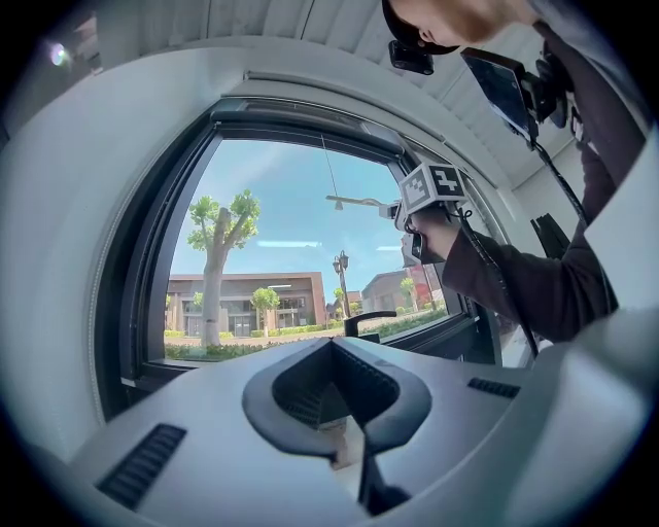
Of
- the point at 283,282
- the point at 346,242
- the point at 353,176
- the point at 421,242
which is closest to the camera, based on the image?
the point at 421,242

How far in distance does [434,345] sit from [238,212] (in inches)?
22.46

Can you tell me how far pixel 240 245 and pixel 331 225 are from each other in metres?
0.239

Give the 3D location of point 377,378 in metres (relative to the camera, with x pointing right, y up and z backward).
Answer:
(0.023, -0.056, -0.064)

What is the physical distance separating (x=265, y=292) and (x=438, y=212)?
36.1 centimetres

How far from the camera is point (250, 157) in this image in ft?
1.442

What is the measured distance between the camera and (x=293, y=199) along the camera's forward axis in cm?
42.5

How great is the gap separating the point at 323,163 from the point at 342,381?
24.86 inches

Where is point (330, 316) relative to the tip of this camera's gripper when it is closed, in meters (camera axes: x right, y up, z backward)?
(-0.006, -0.062, -0.220)

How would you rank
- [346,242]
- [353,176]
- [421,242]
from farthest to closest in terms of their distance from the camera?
[353,176], [346,242], [421,242]

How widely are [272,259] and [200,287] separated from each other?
6.58 inches

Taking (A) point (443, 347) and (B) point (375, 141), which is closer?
(A) point (443, 347)

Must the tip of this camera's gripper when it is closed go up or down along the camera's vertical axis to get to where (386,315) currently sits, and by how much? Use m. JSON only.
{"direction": "down", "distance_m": 0.062}

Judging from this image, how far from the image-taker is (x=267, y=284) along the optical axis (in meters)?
0.318

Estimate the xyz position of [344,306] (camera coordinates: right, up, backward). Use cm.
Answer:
(3.5, -9.8, -35.0)

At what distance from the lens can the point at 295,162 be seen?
1.584ft

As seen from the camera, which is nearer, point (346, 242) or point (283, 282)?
point (283, 282)

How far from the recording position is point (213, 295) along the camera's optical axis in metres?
0.273

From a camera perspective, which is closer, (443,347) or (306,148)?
(443,347)

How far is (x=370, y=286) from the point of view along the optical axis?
0.392 m

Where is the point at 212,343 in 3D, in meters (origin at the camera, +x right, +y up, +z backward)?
(-0.222, -0.152, -0.238)

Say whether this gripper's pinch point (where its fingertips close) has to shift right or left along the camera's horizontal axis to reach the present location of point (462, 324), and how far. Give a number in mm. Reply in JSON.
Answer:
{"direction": "right", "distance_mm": 369}

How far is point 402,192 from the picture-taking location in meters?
0.242

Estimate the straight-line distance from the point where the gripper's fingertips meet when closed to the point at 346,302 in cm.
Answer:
25.0

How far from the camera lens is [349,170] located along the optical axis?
56.0 cm

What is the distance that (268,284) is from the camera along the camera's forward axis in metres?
0.319

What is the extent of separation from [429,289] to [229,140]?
0.910 metres
